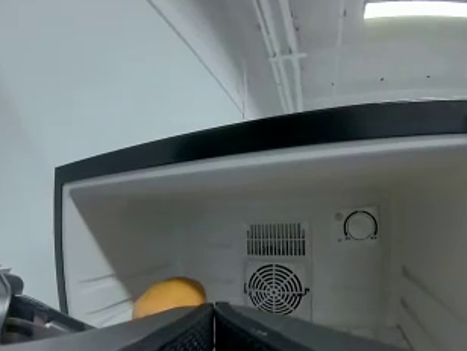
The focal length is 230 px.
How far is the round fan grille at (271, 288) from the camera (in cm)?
32.3
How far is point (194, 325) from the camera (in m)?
0.09
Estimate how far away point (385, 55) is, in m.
2.62
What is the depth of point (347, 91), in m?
3.61
